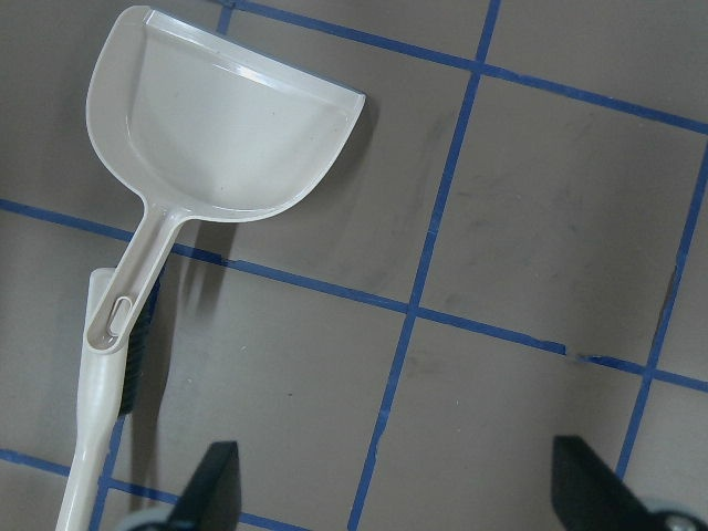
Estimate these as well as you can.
the dustpan forward separation from the fingertips along the gripper's pointing direction: 33.8 centimeters.
sideways alignment to the dustpan: 14.4 centimeters to the left.
up/down move to align with the dustpan (tool frame): 15.3 centimeters up.
